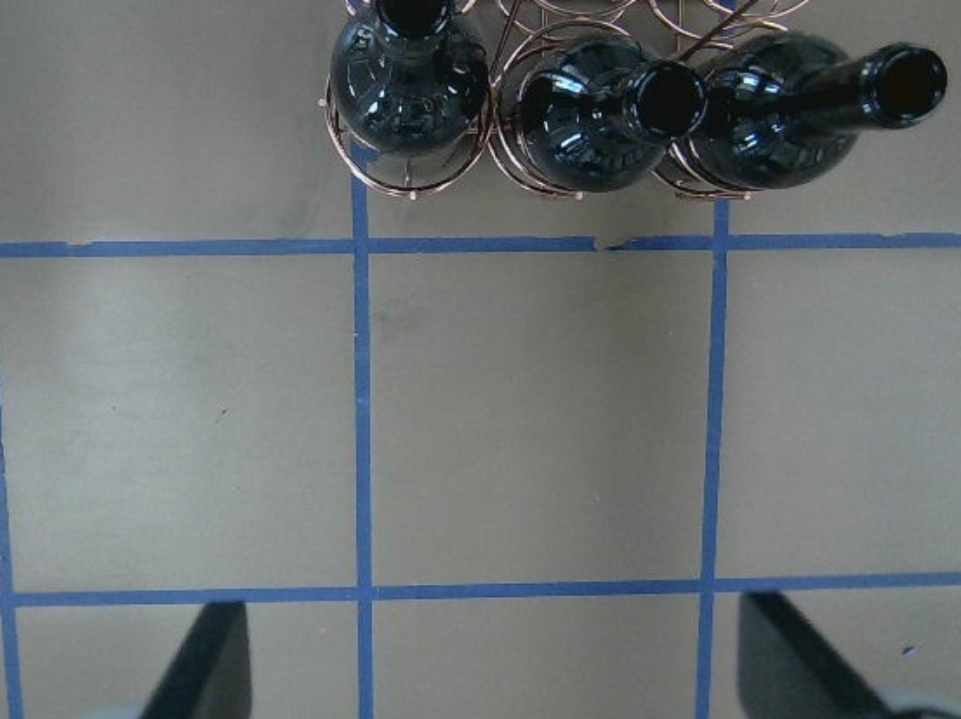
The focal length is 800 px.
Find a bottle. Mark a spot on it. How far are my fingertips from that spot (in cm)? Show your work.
Where the fingertips would meet: pixel (488, 614), depth ≈ 16.0 cm
Bottle: pixel (410, 75), depth ≈ 32.6 cm
Forward = object depth − fingertip depth = 32.6 − 16.0 = 16.6 cm
Right of the fingertips ≈ -2.0 cm
Down from the fingertips ≈ -15.6 cm
Straight-line distance = √(forward² + right² + down²) = √(16.6² + (-2.0)² + (-15.6)²) = 22.9 cm
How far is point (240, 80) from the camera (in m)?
0.511
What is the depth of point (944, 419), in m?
0.548
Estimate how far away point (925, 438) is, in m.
0.549
